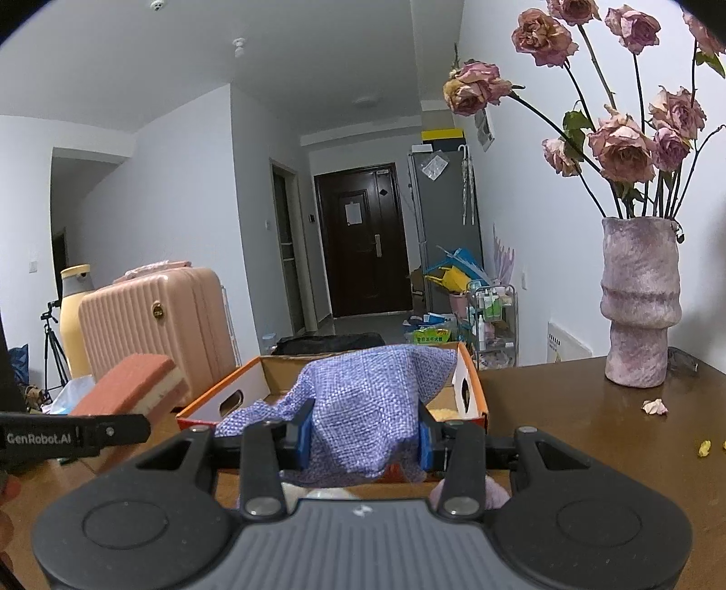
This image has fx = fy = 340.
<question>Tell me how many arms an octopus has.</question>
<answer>An octopus has eight arms.</answer>
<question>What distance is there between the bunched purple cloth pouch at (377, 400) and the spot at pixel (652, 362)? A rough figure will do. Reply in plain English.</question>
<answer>The estimated distance from the spot at pixel (652, 362) to the bunched purple cloth pouch at (377, 400) is 0.5 m.</answer>
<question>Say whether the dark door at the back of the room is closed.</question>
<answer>Yes, it's closed.</answer>
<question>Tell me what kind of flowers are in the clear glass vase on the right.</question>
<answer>The vase isn't clear glass but an opaque, rough pinkish-grey one, and the flowers in it look like dried roses.</answer>
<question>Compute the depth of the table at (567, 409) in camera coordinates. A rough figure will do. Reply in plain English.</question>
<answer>The table at (567, 409) sits 0.4 m from the camera.</answer>
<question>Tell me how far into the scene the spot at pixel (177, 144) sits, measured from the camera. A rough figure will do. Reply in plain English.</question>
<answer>The estimated depth of the spot at pixel (177, 144) from the camera is 2.5 m.</answer>
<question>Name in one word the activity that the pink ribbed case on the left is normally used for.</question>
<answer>Travel</answer>
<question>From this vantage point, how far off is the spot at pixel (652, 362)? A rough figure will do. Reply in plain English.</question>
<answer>Along the camera's viewing axis, the spot at pixel (652, 362) is 0.4 m out.</answer>
